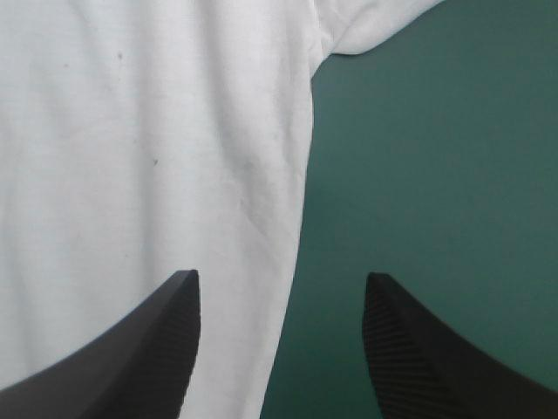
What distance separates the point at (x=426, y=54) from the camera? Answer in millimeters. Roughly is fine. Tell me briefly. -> Along the camera's viewing axis, the point at (x=426, y=54) is 229 mm out.
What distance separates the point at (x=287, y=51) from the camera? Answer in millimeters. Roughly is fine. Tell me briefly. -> The camera is separated from the point at (x=287, y=51) by 219 mm.
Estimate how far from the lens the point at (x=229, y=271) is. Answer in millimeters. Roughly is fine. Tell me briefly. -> Measured from the camera, the point at (x=229, y=271) is 225 mm away.
